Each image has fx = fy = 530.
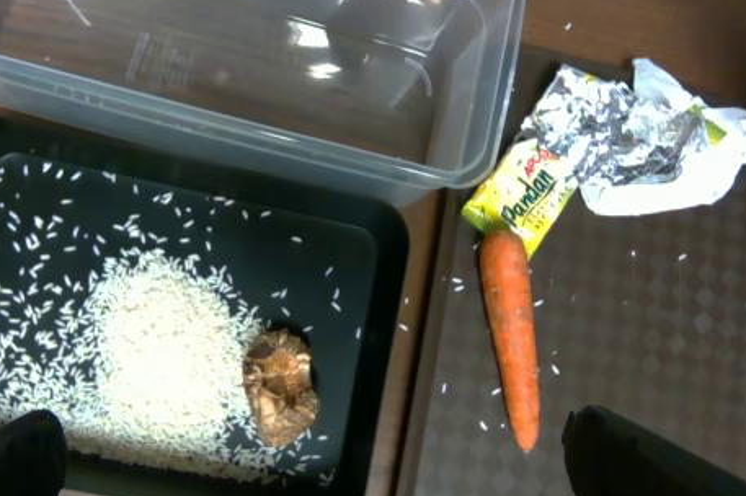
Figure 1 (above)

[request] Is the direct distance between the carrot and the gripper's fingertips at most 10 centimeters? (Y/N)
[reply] N
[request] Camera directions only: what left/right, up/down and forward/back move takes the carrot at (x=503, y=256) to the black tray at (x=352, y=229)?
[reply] left 9.1 centimeters, then up 1.8 centimeters, then forward 2.1 centimeters
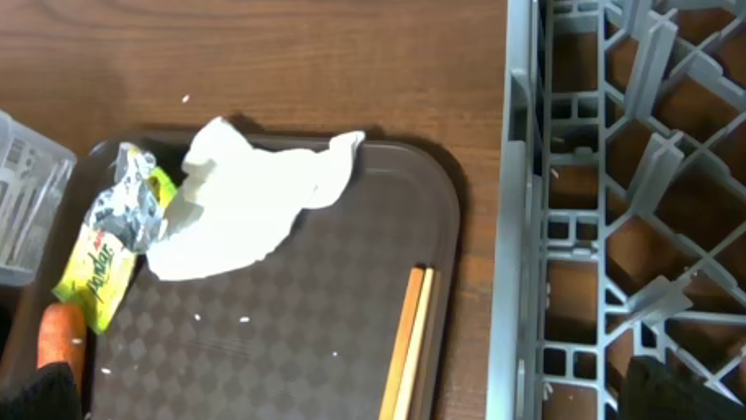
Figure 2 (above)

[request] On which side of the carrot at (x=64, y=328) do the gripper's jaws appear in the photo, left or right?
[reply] right
